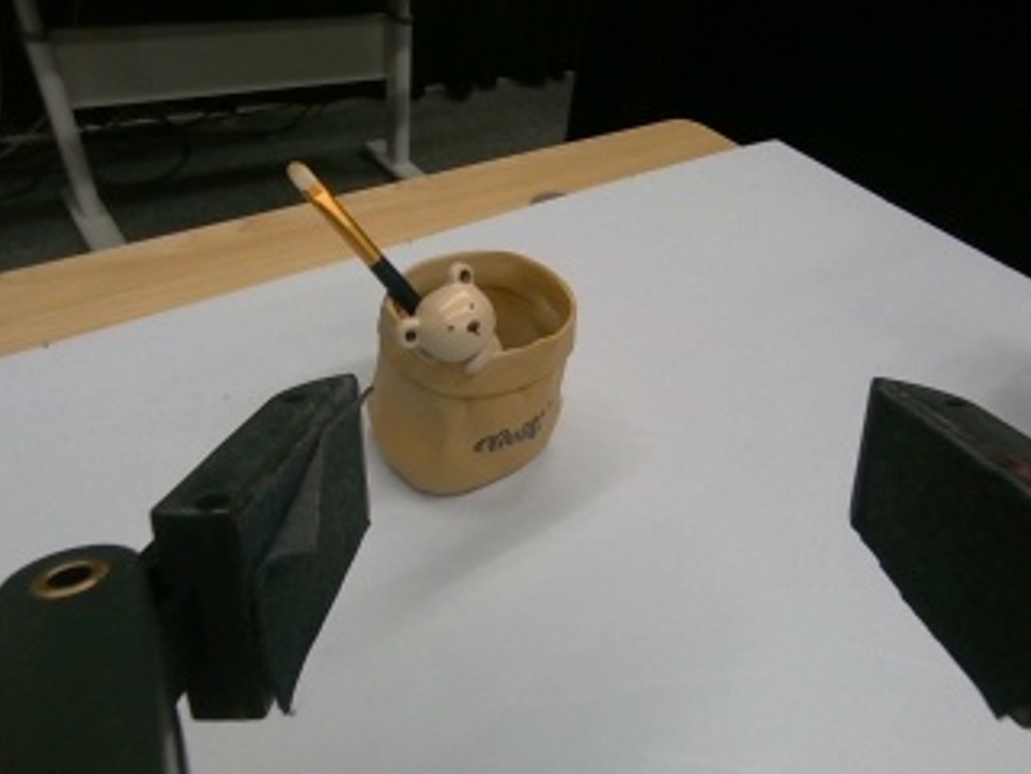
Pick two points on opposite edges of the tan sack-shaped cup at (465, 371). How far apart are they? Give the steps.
True span: about 7.4 cm
Opposite edges: (377, 360), (559, 384)
Apparent span = sqrt((559 - 377)^2 + (384 - 360)^2) = 184 px
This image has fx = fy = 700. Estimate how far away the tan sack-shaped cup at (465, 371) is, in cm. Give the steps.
Distance from the camera = focal length * true span / apparent span = 700 * 7.4 / 184 = 28.2 cm
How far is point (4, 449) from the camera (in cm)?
28.6
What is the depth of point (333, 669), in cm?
24.2
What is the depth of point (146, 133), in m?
1.822
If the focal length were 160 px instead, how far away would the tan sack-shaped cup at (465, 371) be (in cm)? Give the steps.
Distance from the camera = focal length * true span / apparent span = 160 * 7.4 / 184 = 6.4 cm
